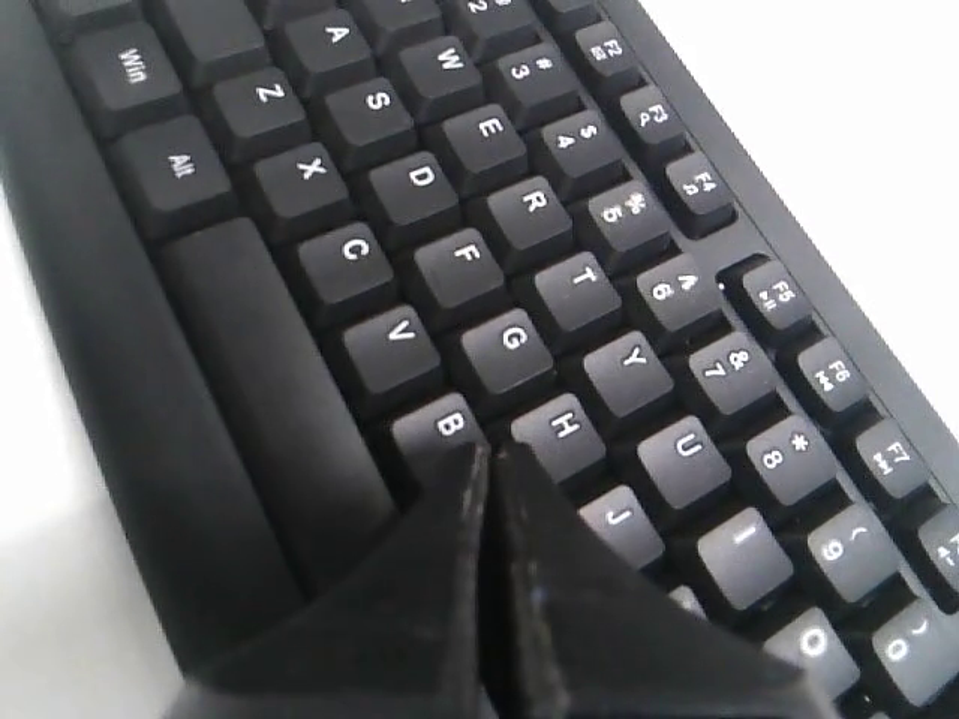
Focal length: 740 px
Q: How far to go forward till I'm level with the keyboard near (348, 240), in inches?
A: 1.4in.
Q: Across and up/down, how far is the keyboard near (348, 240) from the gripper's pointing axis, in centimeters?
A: Left: 2.6cm, then up: 4.0cm.
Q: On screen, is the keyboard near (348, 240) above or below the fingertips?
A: Above.
